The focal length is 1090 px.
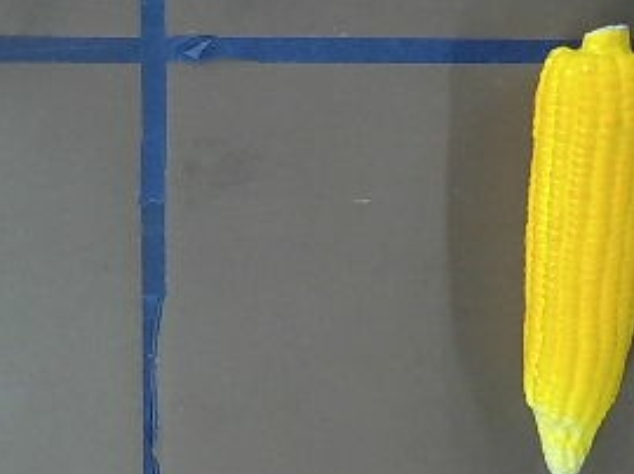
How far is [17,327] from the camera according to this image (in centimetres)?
45.2

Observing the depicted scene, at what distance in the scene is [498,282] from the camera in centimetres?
47.3

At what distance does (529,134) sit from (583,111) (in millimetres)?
45

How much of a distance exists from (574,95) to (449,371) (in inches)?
5.24

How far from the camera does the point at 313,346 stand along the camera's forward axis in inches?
18.49

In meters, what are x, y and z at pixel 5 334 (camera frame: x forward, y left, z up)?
(0.452, 0.131, -0.041)

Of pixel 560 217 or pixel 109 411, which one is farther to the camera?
pixel 109 411

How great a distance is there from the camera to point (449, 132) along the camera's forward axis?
45.7 cm

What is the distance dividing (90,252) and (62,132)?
50mm

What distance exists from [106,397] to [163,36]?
6.07 inches

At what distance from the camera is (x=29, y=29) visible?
0.43 m

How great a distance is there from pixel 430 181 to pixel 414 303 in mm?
53

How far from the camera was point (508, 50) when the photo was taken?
452 mm

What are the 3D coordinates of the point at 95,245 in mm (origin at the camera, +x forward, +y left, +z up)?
(449, 92, -3)

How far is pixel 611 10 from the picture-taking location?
454 millimetres

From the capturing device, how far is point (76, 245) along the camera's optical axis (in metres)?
0.45

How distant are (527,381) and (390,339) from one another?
0.196 ft

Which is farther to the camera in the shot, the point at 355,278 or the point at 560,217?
the point at 355,278

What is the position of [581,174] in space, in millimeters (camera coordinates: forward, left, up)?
(423, -100, 23)

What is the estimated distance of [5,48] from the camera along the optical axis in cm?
42.8

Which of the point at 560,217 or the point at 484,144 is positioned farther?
the point at 484,144
